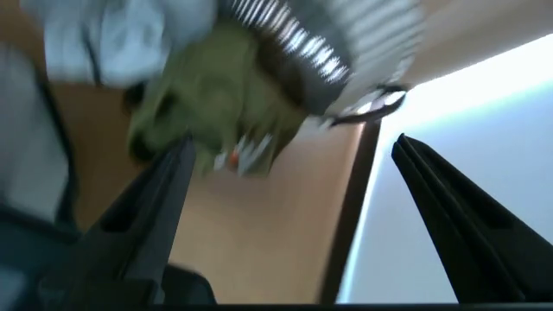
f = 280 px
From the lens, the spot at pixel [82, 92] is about 60cm away.
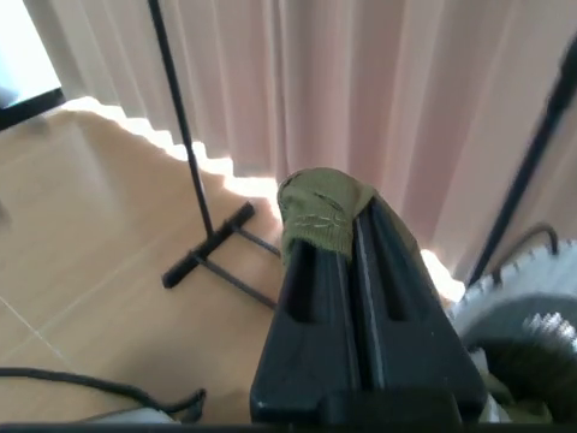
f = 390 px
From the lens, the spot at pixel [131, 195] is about 139cm away.
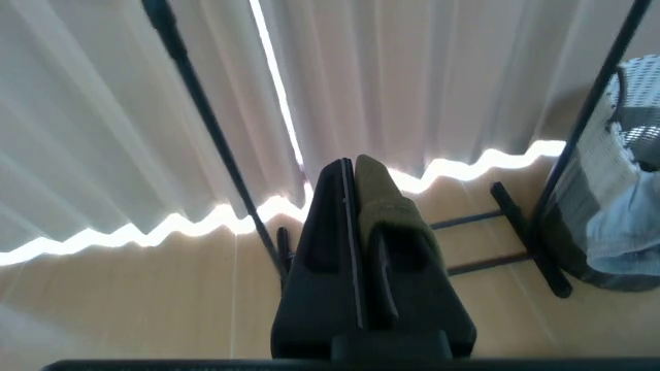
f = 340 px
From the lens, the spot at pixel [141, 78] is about 77cm away.
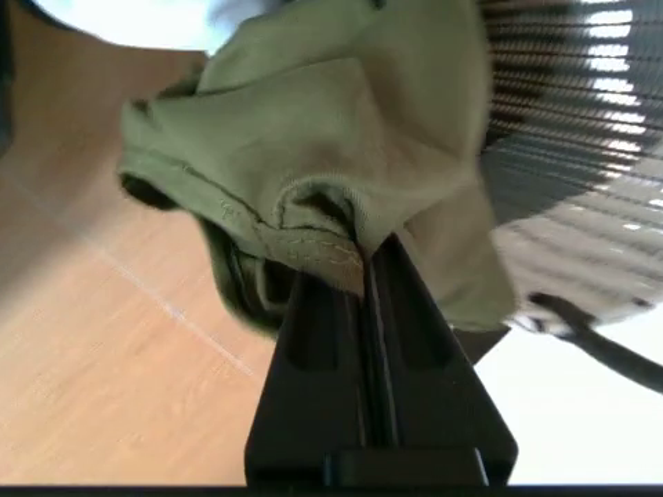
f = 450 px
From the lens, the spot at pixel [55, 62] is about 47cm away.
